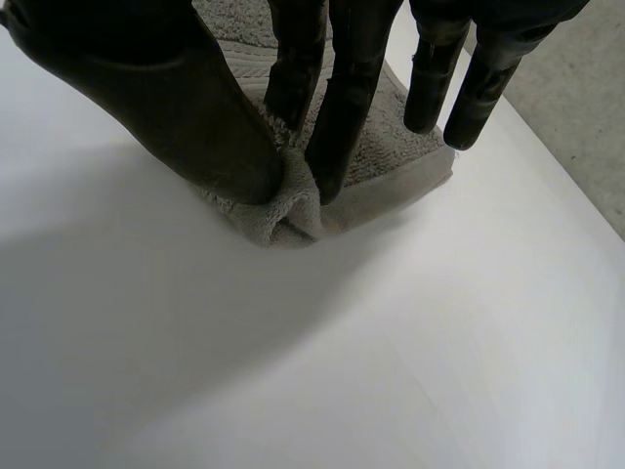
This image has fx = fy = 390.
Q: What's the depth to point [492, 124] (cm)? Round it. Number only.
A: 48
Q: Does the camera see point [127, 386] from a shorter distance than point [386, 312]? (yes/no)
A: yes
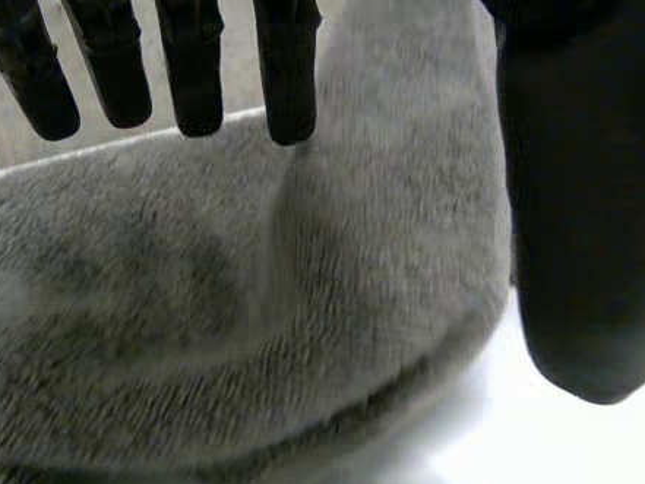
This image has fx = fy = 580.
Q: What's the depth to point [54, 38] (cm)? Round it. Number only.
A: 64
Q: Does the camera see point [18, 113] from a shorter distance than point [246, 16]? (yes/no)
A: yes
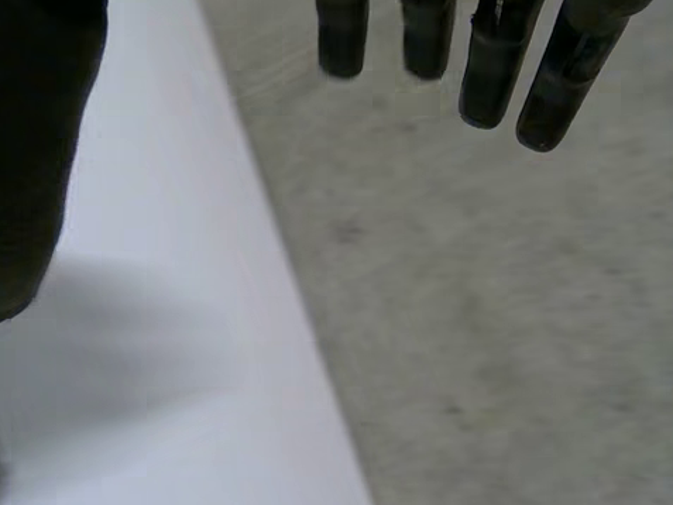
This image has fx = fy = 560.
Q: What's the depth to point [170, 284] (cm)? Round it. Number only.
A: 38
